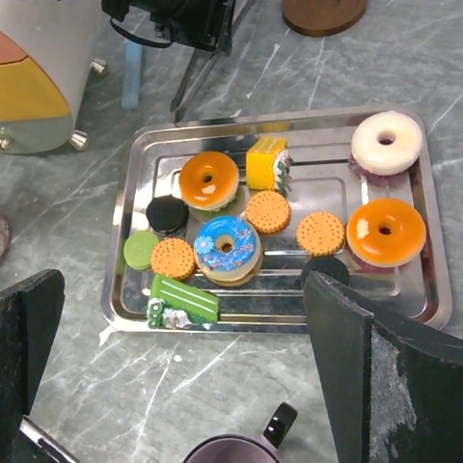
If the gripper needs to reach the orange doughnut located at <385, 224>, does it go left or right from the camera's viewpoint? right
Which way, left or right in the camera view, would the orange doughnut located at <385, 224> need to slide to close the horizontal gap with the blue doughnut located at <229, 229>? left
